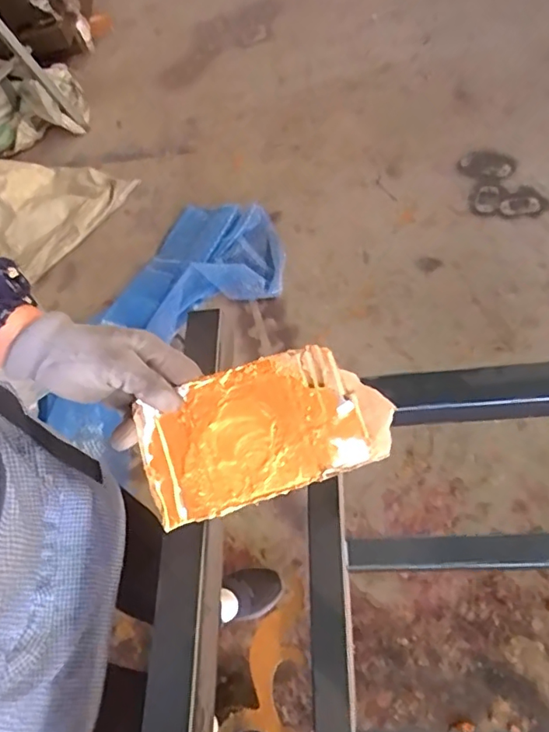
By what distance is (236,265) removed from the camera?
1.655 meters

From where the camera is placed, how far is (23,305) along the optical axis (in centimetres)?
40.0

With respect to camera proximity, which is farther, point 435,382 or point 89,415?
point 89,415

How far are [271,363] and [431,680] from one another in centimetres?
90.0

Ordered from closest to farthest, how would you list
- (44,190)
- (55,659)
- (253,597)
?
(55,659) → (253,597) → (44,190)

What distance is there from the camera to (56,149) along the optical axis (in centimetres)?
239.6

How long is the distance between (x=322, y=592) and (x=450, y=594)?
2.599ft

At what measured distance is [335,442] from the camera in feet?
1.371

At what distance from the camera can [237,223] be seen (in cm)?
177.1

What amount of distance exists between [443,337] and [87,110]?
1.980m

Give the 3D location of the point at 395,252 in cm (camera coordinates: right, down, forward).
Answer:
(36.2, -33.9, 158.2)

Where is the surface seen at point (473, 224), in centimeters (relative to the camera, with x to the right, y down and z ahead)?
(59.2, -42.1, 157.6)

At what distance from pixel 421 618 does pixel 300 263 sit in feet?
3.463

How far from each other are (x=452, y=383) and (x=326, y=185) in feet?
5.060

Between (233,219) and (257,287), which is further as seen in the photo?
(233,219)

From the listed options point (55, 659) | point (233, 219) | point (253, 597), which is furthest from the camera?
point (233, 219)

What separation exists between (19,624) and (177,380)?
0.255 m

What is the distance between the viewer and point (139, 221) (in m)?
1.951

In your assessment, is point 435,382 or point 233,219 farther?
point 233,219

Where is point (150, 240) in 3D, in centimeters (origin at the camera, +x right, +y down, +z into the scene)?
(-44.2, -44.8, 188.5)

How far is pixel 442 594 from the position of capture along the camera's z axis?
109.8cm

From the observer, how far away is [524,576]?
1.078 metres

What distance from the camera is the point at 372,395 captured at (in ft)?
1.409
